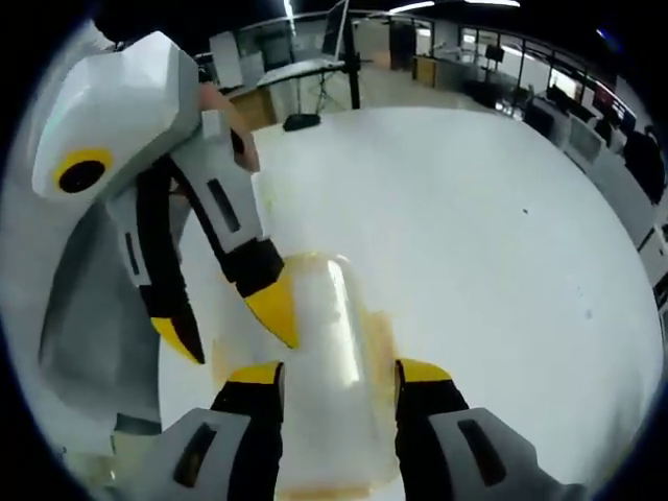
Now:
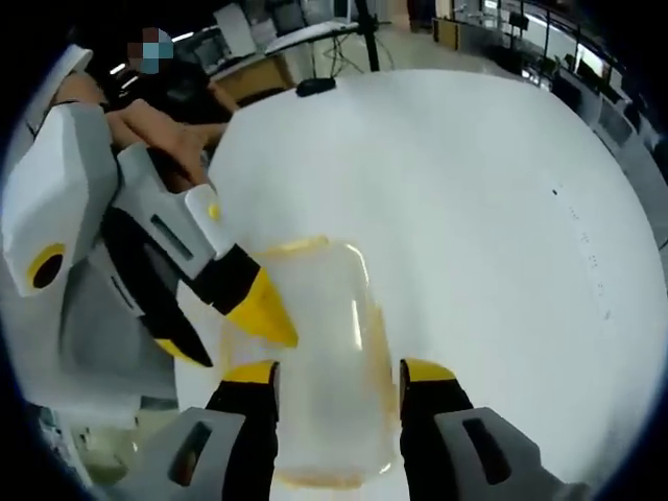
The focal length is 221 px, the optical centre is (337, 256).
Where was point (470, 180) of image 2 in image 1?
[447, 201]
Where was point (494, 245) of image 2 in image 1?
[473, 255]
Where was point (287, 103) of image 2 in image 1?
[274, 137]
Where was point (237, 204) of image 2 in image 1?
hidden
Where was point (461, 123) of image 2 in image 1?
[438, 153]
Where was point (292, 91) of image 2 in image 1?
[279, 126]
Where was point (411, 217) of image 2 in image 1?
[395, 235]
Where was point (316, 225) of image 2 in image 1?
[307, 244]
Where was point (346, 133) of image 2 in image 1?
[332, 163]
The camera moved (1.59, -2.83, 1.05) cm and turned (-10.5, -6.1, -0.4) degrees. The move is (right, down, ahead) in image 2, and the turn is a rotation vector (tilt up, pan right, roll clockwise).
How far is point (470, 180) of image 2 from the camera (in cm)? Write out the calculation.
Match in image 1: (447, 201)
Lens distortion: too large to triangulate
Depth ~ 23.8 cm
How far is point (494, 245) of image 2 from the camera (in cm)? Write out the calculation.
Match in image 1: (473, 255)
Lens distortion: too large to triangulate
Depth ~ 19.9 cm
